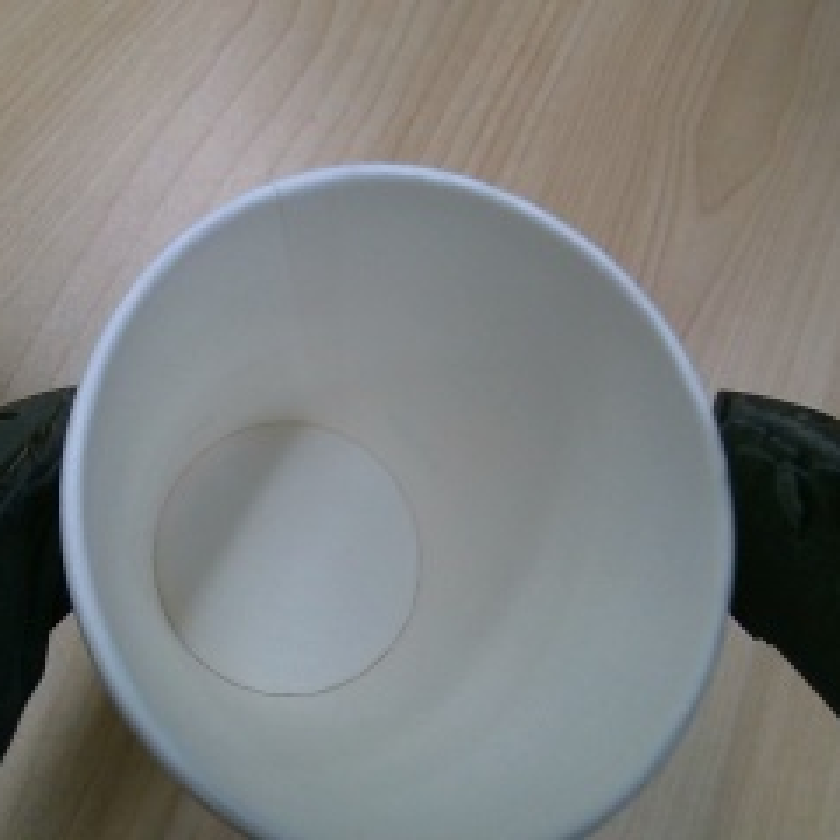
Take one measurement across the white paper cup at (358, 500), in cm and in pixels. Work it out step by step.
Actual size ~ 6.9 cm
Edge pixels: (64, 500), (729, 500)
Size in pixels = 729 - 64 = 665 px
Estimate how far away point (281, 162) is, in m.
0.177
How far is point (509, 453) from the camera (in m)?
0.109
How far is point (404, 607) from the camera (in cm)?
13.6
